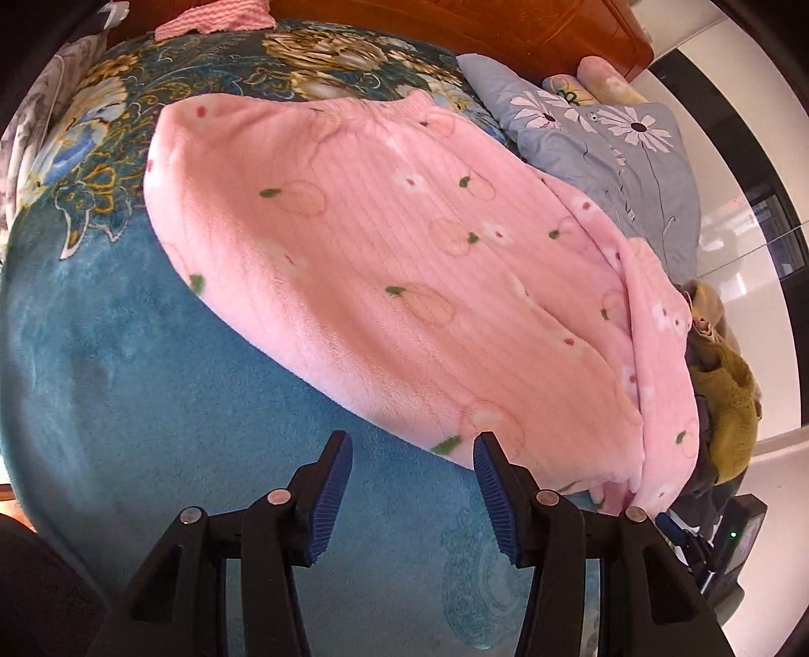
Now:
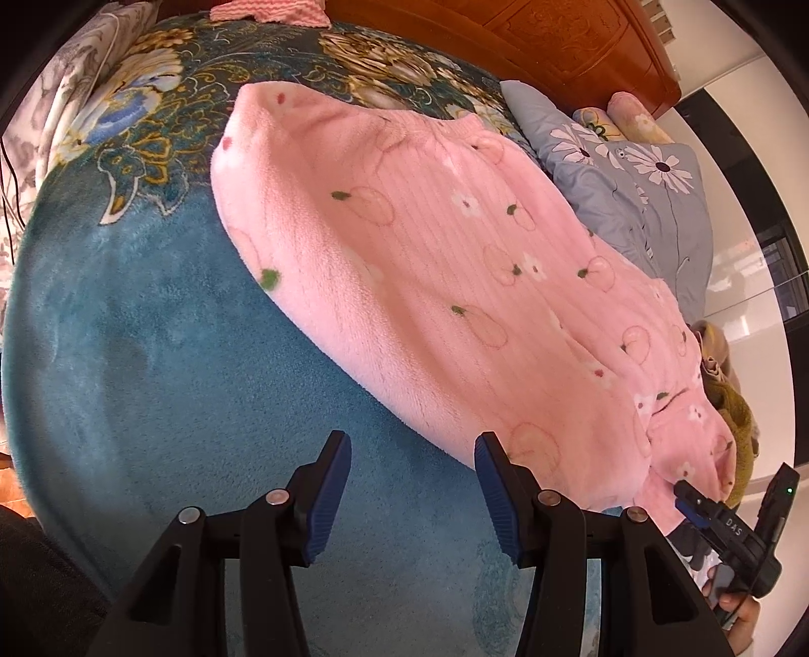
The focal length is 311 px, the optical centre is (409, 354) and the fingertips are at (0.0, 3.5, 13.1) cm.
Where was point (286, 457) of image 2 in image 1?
[229, 453]
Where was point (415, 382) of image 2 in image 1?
[339, 365]
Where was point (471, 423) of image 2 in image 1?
[410, 405]
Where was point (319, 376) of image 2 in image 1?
[254, 373]
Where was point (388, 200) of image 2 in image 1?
[321, 190]
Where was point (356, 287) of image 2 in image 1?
[270, 277]
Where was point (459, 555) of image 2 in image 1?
[420, 544]
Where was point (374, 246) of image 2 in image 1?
[302, 237]
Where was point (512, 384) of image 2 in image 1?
[463, 361]
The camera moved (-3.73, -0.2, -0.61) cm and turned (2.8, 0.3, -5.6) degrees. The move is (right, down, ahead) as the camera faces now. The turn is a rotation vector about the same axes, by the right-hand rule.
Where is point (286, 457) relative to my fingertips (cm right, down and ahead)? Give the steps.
In image 1: (229, 453)
Lens distortion: too large to triangulate
Depth ≈ 13.6 cm
Right of the camera ≈ -5.9 cm
Down from the camera ≈ 5.0 cm
From the fingertips = (right, down, depth) - fingertips = (-5.9, 5.0, 13.6) - (0.0, 3.5, 13.1) = (-5.9, 1.5, 0.5) cm
Would closing now pinch that exact spot? no
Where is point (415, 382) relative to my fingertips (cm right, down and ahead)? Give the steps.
In image 1: (339, 365)
Lens distortion: small
With the camera's turn undone = (339, 365) rotated by (-2.8, -0.3, 5.6) degrees = (336, 373)
Shift in x = 336 - 415 = -79 px
Pixels from centre = 336 - 409 = -73 px
Depth = (focal length * move right - pixels from centre * move ahead) / shift = (311 * (-3.73) - (-73) * (-0.61)) / (-79) = (-1160.03 - 44.53) / (-79) = -1204.56 / (-79) = 15.2 cm
Right of the camera = (x - centre x) * depth / focal length = (415 - 409) * 15.2 / 311 = 0.3 cm
Down from the camera = (y - centre y) * depth / focal length = (382 - 354) * 15.2 / 311 = 1.4 cm
From the fingertips = (right, down, depth) - fingertips = (0.3, 1.4, 15.2) - (0.0, 3.5, 13.1) = (0.3, -2.1, 2.1) cm
Would closing now pinch that exact spot? no
